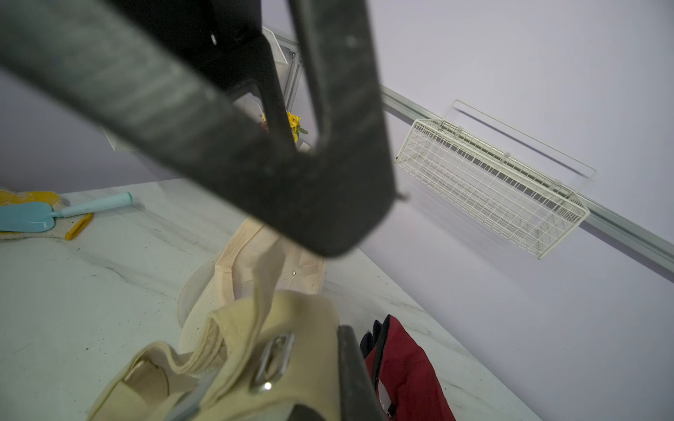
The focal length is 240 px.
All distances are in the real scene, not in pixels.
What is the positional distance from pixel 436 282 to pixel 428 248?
8.8 centimetres

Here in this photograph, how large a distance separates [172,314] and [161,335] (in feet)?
0.112

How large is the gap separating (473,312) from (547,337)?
0.135m

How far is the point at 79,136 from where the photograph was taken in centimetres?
48.2

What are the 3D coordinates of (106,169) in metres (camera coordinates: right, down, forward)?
(-0.525, -0.076, 0.546)

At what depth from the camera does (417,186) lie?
1.968ft

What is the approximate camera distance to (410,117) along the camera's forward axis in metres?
0.563

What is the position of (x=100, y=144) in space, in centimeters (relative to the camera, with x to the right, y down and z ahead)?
(-50.7, -12.5, 51.4)

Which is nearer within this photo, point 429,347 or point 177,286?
point 177,286

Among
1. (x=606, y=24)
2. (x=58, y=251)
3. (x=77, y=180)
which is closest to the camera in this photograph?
(x=606, y=24)

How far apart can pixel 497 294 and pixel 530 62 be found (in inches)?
17.34

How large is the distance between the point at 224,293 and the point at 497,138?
58.5cm

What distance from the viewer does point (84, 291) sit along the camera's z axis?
1.223 ft

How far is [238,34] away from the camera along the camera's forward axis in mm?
103

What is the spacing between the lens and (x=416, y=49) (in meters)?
0.536

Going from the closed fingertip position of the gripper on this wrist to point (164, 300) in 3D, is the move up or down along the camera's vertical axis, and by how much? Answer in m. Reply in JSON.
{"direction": "down", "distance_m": 0.102}

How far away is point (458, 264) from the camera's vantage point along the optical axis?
57.4cm

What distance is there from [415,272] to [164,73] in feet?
2.270

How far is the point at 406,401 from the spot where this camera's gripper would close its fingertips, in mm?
408

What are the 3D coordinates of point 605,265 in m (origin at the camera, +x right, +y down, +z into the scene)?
(0.482, 0.099, 0.415)

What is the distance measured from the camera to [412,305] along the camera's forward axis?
0.625m

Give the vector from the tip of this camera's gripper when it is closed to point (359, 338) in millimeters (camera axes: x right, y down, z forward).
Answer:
(56, 208, 394)

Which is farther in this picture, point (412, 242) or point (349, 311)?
point (412, 242)

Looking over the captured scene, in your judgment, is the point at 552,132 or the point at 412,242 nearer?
the point at 552,132

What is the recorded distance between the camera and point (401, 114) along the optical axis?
1.907 ft

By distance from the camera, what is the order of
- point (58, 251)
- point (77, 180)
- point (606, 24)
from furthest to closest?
point (77, 180), point (58, 251), point (606, 24)

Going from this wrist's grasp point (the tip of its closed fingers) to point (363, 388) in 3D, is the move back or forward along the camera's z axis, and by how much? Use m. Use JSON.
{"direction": "back", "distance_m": 0.031}
